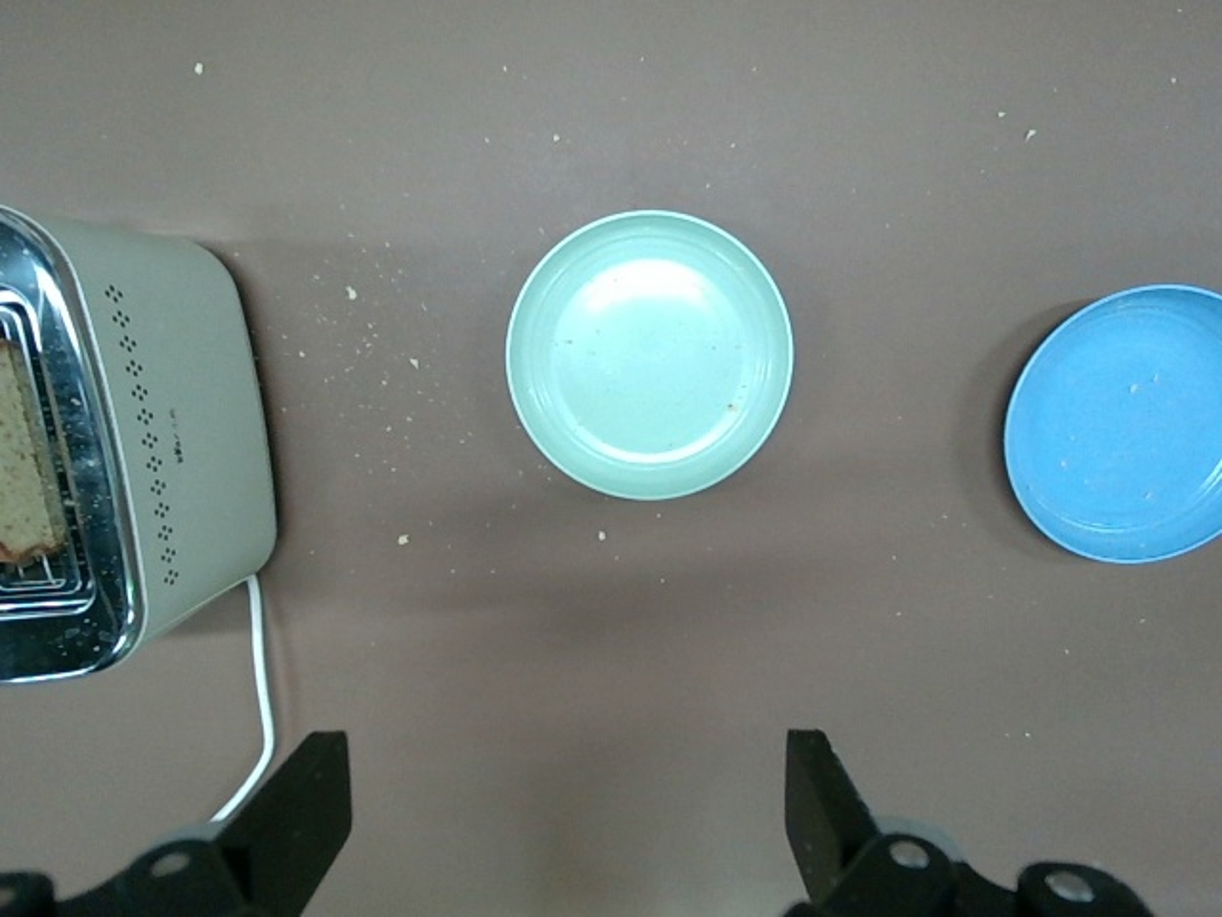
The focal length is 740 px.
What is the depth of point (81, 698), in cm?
58.9
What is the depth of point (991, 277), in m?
0.52
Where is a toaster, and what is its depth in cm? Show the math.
Location: (125, 323)
Endpoints: (138, 234), (138, 644)
Span in the image = 644 − 234 = 410 px
Actual span ≈ 23.7 cm
Depth = focal length × actual span / span in the image = 740 × 23.7 / 410 = 42.8 cm
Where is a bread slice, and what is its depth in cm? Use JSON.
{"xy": [31, 511], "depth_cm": 36.0}
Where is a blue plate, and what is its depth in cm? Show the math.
Location: (1114, 421)
Endpoints: (1113, 297), (1113, 560)
Span in the image = 560 − 297 = 263 px
Actual span ≈ 18.8 cm
Depth = focal length × actual span / span in the image = 740 × 18.8 / 263 = 52.9 cm
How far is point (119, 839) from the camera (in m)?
0.61
